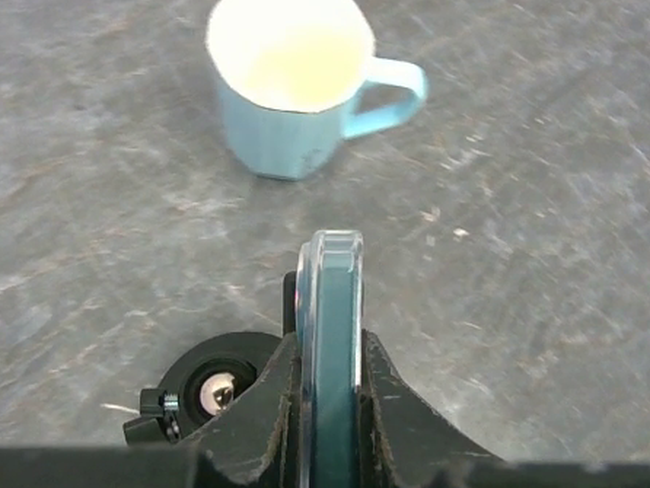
Quick one: the spot at pixel (265, 472) nearer the lens than the spot at pixel (538, 254)? yes
Quick one: the spot at pixel (394, 50) nearer the lens than the spot at pixel (117, 222)? no
What's the z-distance of the spot at pixel (423, 366) from the camera (mm)? Reply in plain English. The camera is 366 mm from the spot at pixel (423, 366).
If I'm looking through this camera, how far away is the spot at pixel (131, 134) (mm)? Reply in plain English. About 389 mm from the camera.
How much distance separates the camera from the spot at pixel (496, 312) (mm)? Reply in plain English. It's 384 mm away.
Taking depth into account, what's the distance between the spot at pixel (496, 312) and the spot at pixel (538, 254) (mm)? Reply in plain English. The distance is about 56 mm.
